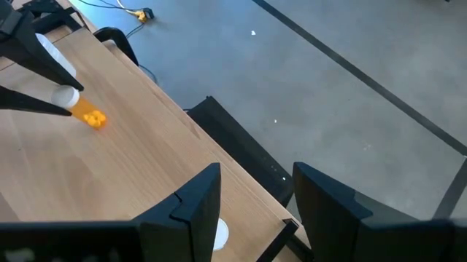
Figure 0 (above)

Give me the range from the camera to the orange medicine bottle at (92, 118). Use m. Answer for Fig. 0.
0.28 meters
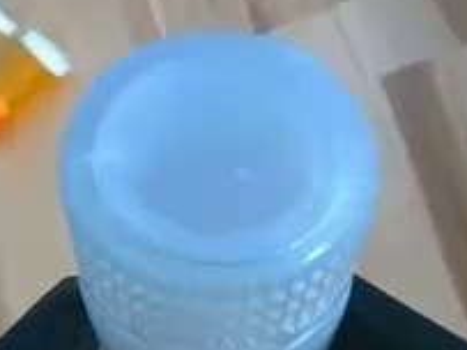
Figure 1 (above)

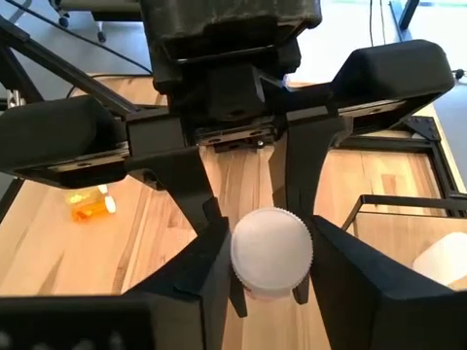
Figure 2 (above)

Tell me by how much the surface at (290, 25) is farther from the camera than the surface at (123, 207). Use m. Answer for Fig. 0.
1.54 meters
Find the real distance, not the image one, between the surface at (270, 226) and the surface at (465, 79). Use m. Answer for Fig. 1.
0.25 meters
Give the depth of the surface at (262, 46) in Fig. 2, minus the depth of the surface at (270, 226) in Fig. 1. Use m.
0.04 meters
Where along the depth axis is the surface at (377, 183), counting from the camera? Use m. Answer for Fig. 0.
1.40 meters
